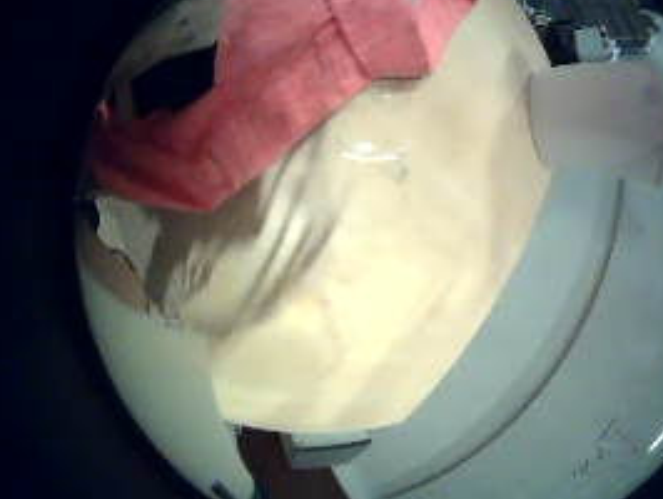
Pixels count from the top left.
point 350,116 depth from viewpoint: 10.4 cm
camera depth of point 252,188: 11.3 cm
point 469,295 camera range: 19.0 cm
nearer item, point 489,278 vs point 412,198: Point 412,198
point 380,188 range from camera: 12.5 cm
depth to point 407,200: 13.1 cm
